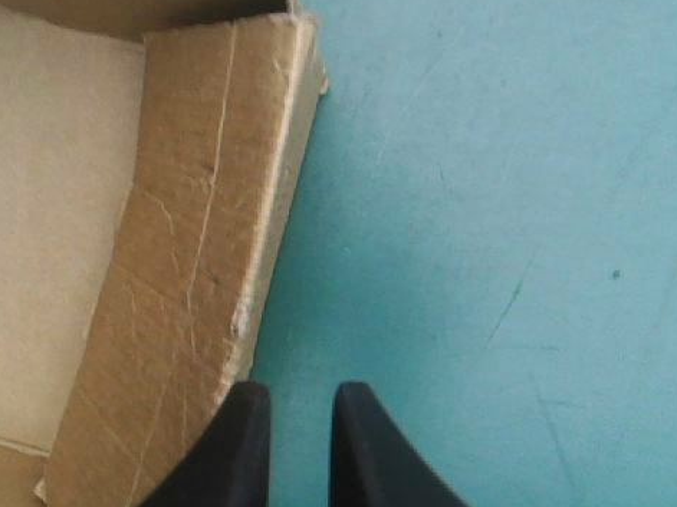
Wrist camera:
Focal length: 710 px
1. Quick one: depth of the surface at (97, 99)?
0.281 m
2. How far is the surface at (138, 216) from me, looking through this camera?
0.242 m
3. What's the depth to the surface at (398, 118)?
0.285 m
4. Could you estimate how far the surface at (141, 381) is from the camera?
0.224 m
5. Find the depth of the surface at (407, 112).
0.285 m
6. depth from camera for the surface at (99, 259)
0.283 m
